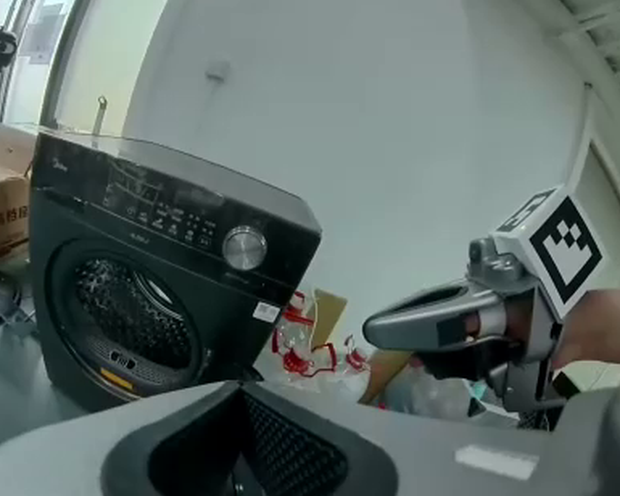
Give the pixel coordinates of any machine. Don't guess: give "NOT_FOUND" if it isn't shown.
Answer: (168, 285)
